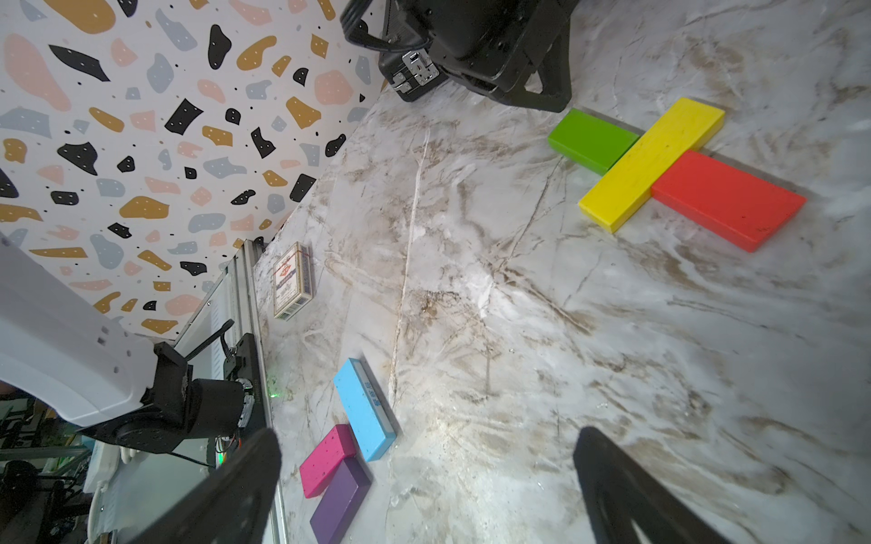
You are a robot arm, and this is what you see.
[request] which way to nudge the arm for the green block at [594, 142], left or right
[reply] right
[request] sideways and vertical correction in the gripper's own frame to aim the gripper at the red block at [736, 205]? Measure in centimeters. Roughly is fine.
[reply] right 17 cm, up 4 cm
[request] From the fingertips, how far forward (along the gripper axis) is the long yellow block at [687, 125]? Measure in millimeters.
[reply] 151 mm
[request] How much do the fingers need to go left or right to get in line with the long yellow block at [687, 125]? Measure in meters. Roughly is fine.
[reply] right 0.16 m
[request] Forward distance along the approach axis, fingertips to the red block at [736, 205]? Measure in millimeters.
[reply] 103 mm
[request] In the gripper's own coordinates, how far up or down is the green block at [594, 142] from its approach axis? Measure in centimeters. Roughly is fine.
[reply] up 7 cm
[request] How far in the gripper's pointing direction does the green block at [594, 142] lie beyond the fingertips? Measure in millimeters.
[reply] 182 mm
